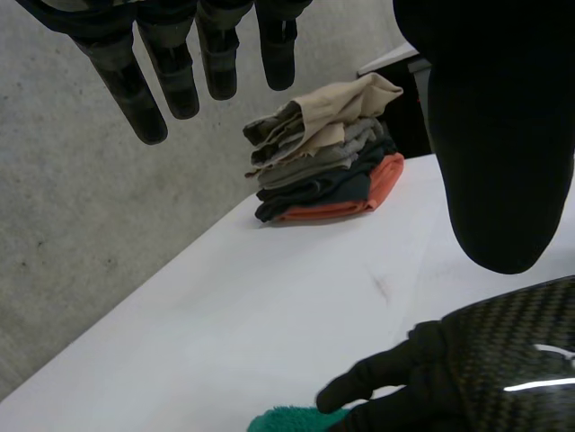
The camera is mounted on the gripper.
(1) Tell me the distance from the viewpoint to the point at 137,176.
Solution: 72.3 cm
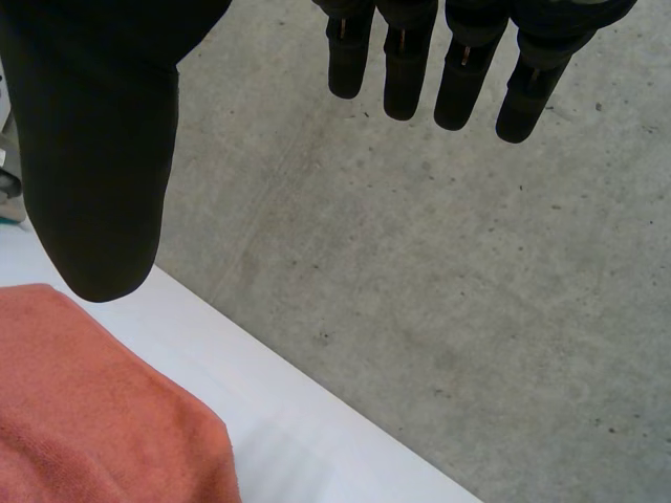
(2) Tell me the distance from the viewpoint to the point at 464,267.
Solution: 64.3 cm
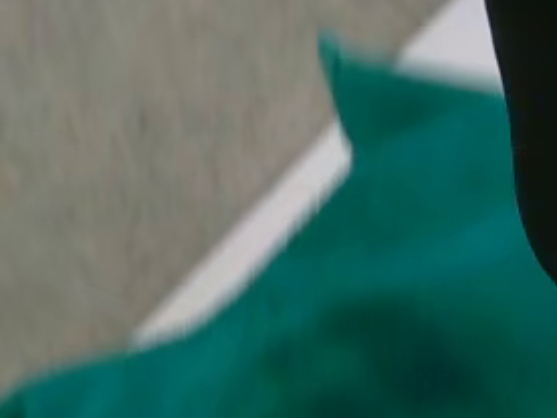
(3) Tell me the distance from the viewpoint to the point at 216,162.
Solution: 55.7 cm
